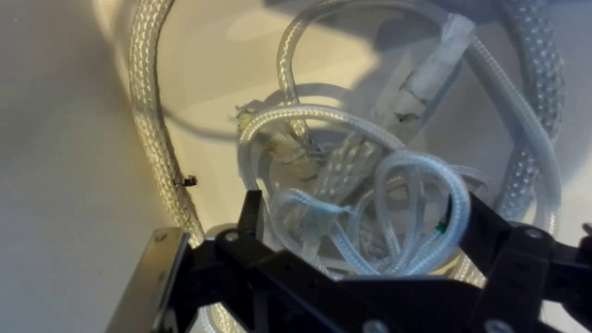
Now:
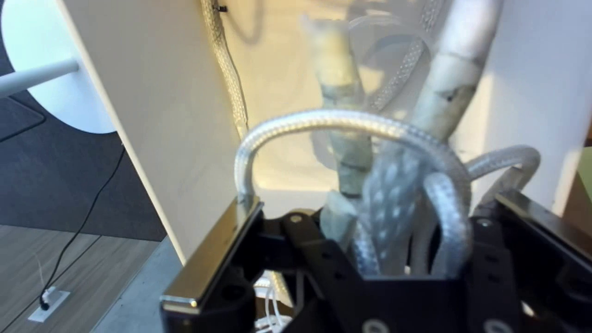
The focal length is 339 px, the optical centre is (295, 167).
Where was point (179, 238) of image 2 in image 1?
out of view
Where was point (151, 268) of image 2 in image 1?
out of view
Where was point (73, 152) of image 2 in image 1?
hidden
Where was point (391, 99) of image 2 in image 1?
hidden
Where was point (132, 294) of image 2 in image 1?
out of view
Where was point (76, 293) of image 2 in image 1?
out of view
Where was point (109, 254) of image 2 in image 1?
out of view
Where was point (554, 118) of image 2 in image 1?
out of view
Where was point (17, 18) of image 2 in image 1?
out of view
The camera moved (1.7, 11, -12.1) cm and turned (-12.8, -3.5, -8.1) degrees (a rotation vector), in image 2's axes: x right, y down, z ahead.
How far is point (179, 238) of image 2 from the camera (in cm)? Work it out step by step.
In image 1: out of view, so can't triangulate
Estimated depth ≈ 32.4 cm
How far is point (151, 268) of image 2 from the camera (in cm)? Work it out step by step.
In image 1: out of view, so can't triangulate
Estimated depth ≈ 70.7 cm
